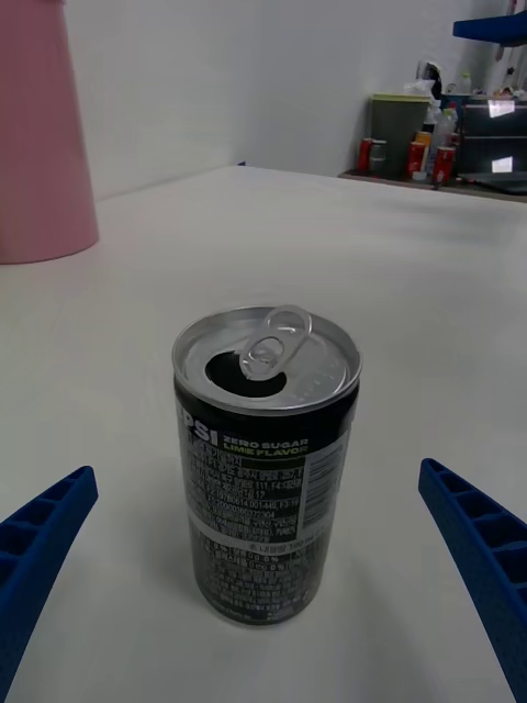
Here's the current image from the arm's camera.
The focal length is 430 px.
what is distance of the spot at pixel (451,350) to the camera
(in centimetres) Maybe 31.7 centimetres.
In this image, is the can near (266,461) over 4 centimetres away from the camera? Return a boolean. True
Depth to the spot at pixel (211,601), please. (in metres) Depth: 0.156 metres.
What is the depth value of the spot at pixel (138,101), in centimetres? The depth is 65.7 centimetres.
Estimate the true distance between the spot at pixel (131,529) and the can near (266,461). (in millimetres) That's roughly 109 millimetres.
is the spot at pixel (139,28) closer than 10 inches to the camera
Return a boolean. False
